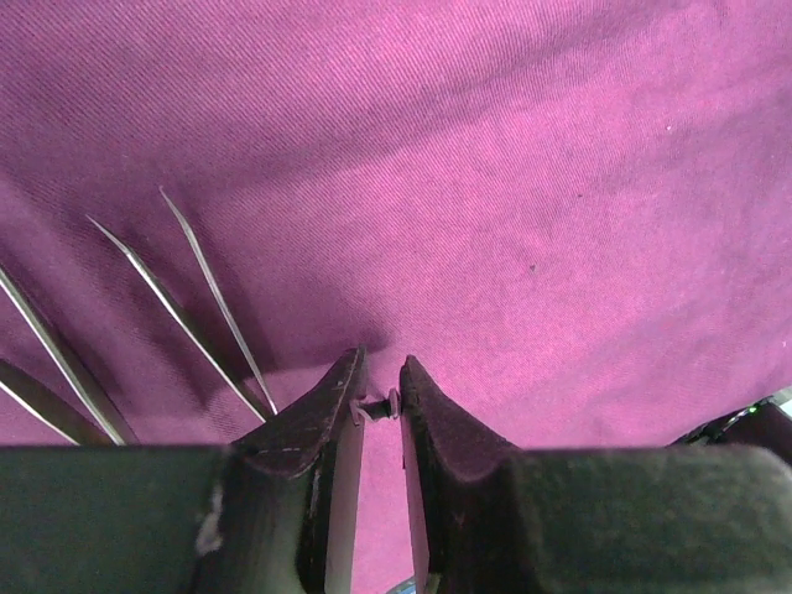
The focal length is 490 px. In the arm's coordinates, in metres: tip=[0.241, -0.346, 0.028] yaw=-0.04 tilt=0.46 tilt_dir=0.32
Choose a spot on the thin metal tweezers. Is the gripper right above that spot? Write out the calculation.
Thin metal tweezers: pixel (37, 399)
Where the gripper would land: (370, 343)
Error right in the picture ≈ -0.086 m
Error up in the picture ≈ 0.021 m (as if seen from straight overhead; perspective puts the point's pixel below the landing spot)
Picture right, in the arm's axes = (cos(yaw), sin(yaw)) = (cos(-0.04), sin(-0.04)) = (0.999, -0.040)
Picture up, in the arm's axes = (-sin(yaw), cos(yaw)) = (0.040, 0.999)
Move = error right × picture right + error up × picture up = -0.086 × (0.999, -0.040) + 0.021 × (0.040, 0.999) = (-0.085, 0.024) m
Target = tip + move = (0.241, -0.346) + (-0.085, 0.024) = (0.156, -0.322) m
Length of the move = √((-0.085)² + 0.024²) = 0.088 m
Lined up (within 0.02 m)? 0.088 ≥ 0.02, so no
